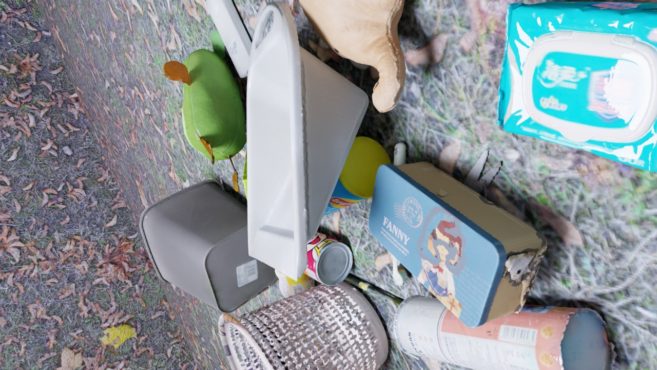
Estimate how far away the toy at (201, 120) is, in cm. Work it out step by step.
Opposite edges: (191, 53), (238, 191)
Actual size ≈ 22.8 cm
Apparent size = √((238 - 191)² + (191 - 53)²) = 146 px
Focal length ≈ 470 px
Depth = focal length · actual size / apparent size = 470 · 22.8 / 146 = 73.4 cm
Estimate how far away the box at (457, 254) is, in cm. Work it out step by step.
Opposite edges: (373, 192), (528, 290)
Actual size ≈ 17.3 cm
Apparent size = √((528 - 373)² + (290 - 192)²) = 183 px
Depth = focal length · actual size / apparent size = 470 · 17.3 / 183 = 44.4 cm
